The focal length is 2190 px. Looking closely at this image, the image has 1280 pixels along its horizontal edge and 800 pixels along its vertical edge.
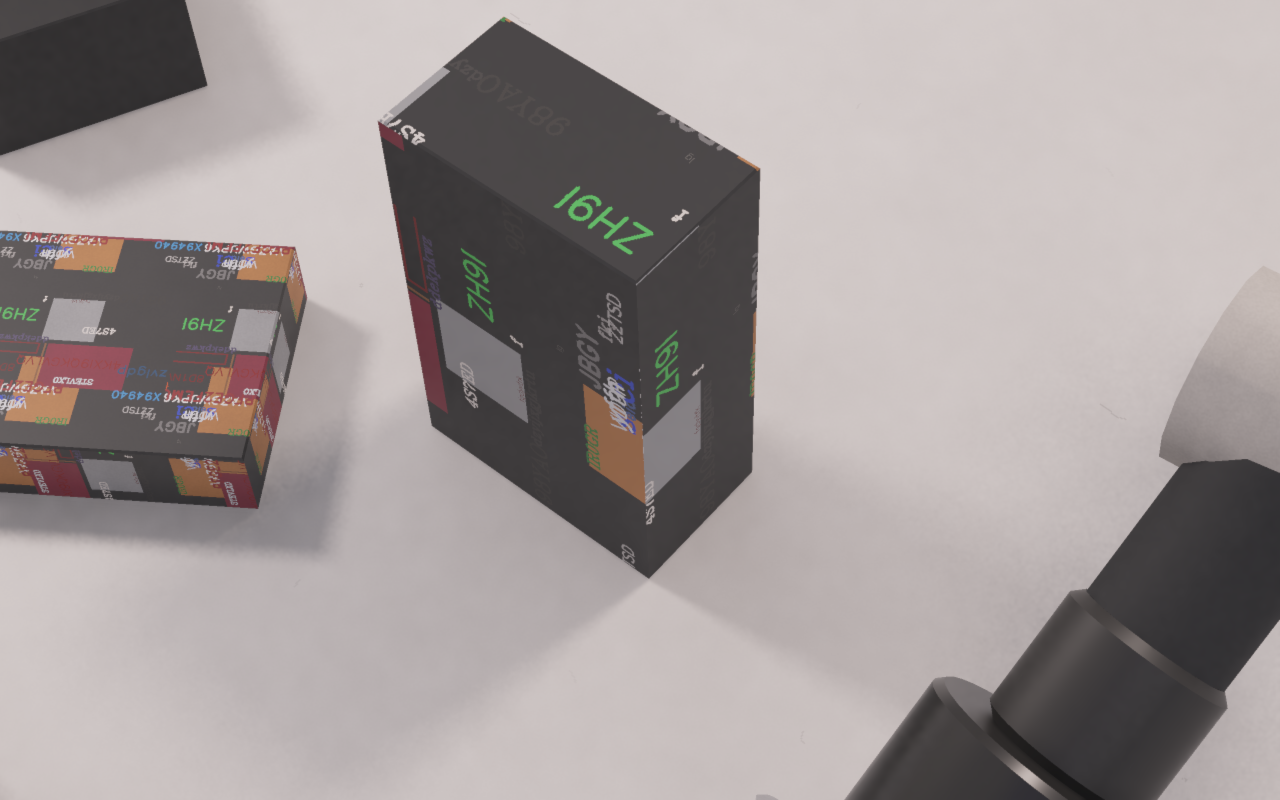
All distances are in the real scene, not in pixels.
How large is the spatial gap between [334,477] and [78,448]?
92mm

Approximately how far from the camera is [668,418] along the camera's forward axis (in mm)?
715

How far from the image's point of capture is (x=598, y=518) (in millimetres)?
772

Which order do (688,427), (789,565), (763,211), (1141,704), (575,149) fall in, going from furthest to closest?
(763,211) → (789,565) → (688,427) → (575,149) → (1141,704)

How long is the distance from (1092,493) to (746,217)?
19.6 centimetres

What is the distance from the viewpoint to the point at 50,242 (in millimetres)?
835

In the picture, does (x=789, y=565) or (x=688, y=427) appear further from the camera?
(x=789, y=565)

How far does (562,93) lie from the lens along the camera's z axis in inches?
27.11

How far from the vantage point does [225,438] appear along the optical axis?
2.555 ft

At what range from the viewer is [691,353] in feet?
2.301

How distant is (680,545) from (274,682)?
0.150 meters

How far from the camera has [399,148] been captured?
68.7 centimetres

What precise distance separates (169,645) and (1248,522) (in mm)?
394

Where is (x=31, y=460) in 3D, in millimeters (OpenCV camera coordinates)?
(-218, 22, 786)

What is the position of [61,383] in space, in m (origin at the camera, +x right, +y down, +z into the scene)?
(-0.210, -0.006, 0.795)

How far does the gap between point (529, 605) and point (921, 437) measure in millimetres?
159

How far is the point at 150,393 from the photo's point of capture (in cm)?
79.1

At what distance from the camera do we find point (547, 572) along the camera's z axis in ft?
2.560

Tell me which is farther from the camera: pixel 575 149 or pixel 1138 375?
pixel 1138 375

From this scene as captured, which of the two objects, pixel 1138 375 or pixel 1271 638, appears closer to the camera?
pixel 1271 638

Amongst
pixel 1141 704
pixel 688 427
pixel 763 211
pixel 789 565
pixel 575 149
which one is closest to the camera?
pixel 1141 704

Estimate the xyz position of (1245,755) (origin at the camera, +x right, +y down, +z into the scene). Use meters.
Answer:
(0.202, 0.119, 0.731)

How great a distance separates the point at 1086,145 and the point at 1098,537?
0.190 metres
